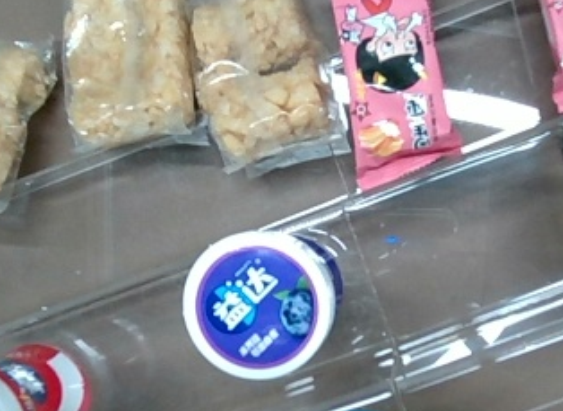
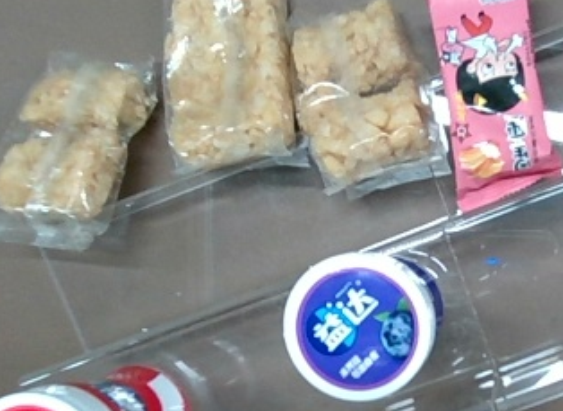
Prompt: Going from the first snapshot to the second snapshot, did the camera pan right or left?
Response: left

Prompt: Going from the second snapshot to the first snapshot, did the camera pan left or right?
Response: right

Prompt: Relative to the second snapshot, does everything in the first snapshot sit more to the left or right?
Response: left

